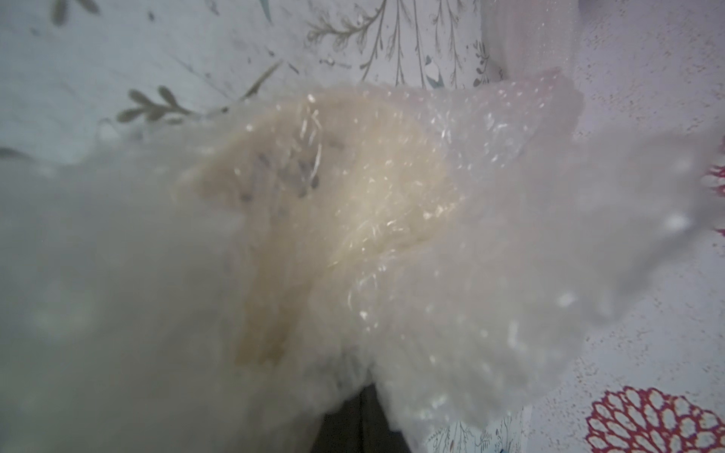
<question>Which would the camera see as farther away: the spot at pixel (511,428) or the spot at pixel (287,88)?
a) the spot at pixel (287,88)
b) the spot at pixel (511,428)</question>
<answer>b) the spot at pixel (511,428)</answer>
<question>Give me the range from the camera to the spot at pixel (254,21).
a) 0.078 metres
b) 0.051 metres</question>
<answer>a) 0.078 metres</answer>
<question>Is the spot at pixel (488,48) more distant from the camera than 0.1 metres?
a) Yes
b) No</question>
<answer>a) Yes</answer>
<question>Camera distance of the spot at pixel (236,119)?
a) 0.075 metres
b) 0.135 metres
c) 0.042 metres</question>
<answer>a) 0.075 metres</answer>
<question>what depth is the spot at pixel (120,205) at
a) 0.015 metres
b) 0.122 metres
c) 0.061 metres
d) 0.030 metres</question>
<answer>c) 0.061 metres</answer>
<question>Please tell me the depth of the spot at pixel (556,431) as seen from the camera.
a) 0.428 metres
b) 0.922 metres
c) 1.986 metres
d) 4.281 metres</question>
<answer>a) 0.428 metres</answer>
